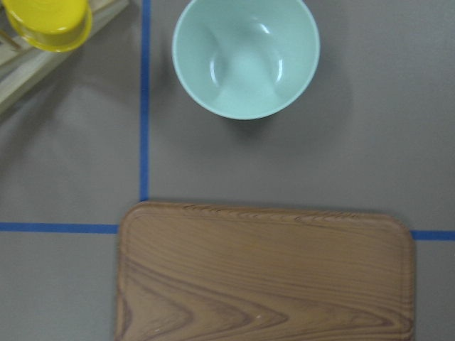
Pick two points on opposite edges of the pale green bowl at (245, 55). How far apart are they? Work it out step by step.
True span ~ 13.4 cm
Opposite edges: (173, 59), (318, 59)
Span in the image = 318 - 173 = 145 px
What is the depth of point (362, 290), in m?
0.323
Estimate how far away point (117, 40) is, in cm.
37.8
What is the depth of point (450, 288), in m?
0.323
